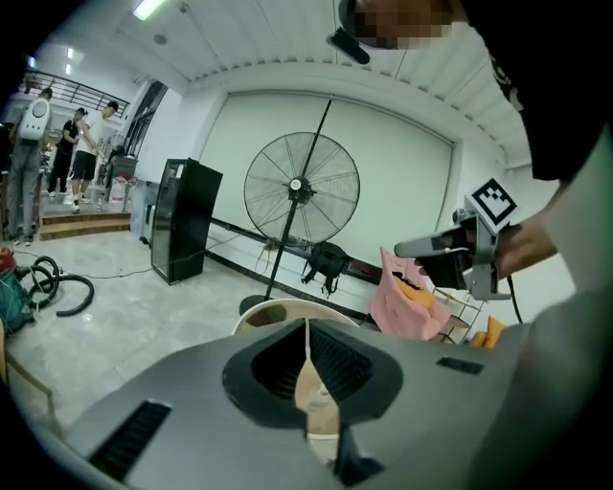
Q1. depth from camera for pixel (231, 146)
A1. 1.74 m

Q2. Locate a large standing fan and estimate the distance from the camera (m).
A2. (301, 187), 0.91 m

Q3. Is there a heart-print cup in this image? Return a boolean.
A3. False

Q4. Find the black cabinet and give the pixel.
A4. (182, 220)

